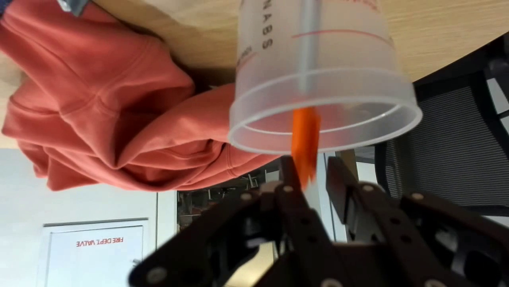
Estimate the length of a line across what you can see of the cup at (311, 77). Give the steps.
True size ~ 8.4 cm
Opposite edges: (236, 77), (406, 77)
Size in the image = 406 - 236 = 170 px
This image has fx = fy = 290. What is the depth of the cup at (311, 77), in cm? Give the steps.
Depth = focal length * true size / size in the image = 290 * 8.4 / 170 = 14.3 cm
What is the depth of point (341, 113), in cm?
18.1
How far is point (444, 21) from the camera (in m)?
0.24
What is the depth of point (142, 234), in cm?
253.6
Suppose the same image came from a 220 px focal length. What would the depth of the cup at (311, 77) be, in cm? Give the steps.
Depth = focal length * true size / size in the image = 220 * 8.4 / 170 = 10.9 cm
